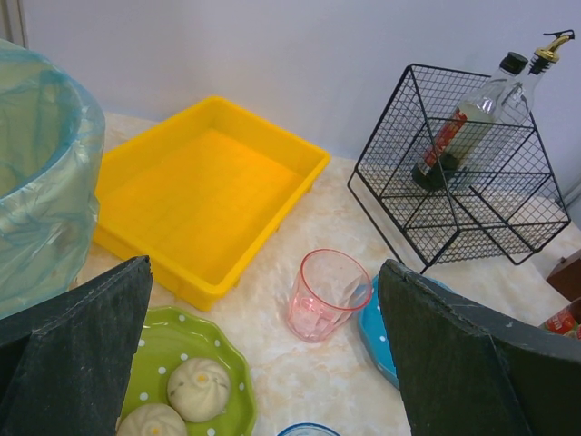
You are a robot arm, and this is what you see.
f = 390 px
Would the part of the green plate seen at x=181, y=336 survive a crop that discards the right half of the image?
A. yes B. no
A

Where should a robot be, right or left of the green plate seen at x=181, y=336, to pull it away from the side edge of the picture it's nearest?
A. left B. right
B

